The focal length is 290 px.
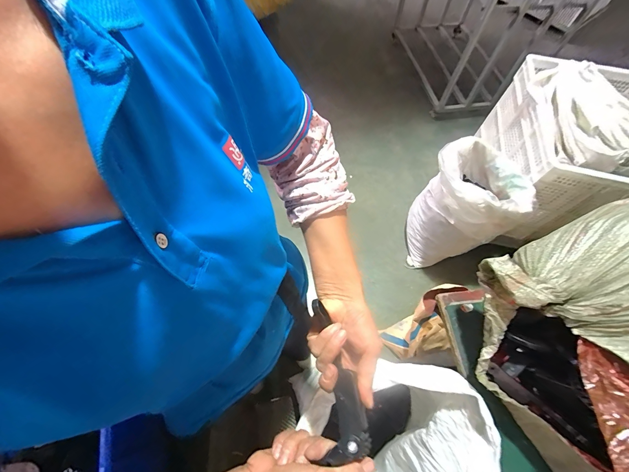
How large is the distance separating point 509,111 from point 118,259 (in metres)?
1.371

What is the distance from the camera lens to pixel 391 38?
166.9 cm

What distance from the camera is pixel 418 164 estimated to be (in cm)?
160.3

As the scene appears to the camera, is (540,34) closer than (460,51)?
Yes

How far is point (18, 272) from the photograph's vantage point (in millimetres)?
126

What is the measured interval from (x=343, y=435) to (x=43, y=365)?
0.255 meters

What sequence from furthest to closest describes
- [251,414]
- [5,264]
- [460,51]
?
[460,51] → [251,414] → [5,264]

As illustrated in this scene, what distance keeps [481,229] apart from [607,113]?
453 millimetres

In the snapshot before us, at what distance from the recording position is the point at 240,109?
0.797 ft

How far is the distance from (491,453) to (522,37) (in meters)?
1.556

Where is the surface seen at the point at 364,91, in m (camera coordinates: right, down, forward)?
(0.314, -0.907, 1.798)

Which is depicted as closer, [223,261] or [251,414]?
[223,261]

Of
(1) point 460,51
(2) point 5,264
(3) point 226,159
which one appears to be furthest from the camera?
(1) point 460,51

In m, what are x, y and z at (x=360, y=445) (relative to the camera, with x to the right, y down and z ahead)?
(0.044, 0.202, 0.275)

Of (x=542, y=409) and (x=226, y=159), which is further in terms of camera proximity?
(x=542, y=409)

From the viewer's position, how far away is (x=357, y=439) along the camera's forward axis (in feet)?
0.914

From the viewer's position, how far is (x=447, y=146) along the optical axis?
97.3 centimetres

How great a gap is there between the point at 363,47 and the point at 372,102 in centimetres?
36.1

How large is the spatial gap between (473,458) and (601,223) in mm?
400

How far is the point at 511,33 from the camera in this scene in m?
1.265

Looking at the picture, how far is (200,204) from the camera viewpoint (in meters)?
0.200

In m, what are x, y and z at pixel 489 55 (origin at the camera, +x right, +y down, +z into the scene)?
(0.883, -0.914, 1.444)

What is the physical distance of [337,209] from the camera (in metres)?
0.371
